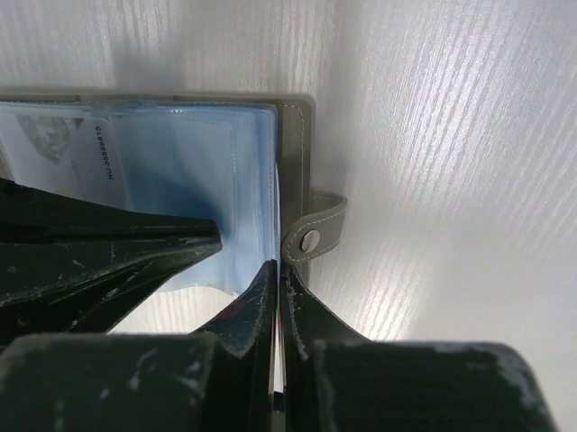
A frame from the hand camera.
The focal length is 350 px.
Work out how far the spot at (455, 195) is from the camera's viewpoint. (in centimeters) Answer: 14.8 cm.
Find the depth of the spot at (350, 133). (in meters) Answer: 0.143 m.
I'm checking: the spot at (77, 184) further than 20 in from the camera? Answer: No.
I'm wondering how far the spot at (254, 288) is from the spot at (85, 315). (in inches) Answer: 3.2 in.
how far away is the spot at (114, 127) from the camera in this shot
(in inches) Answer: 6.0 in.
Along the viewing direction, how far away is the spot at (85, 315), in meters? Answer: 0.141 m.
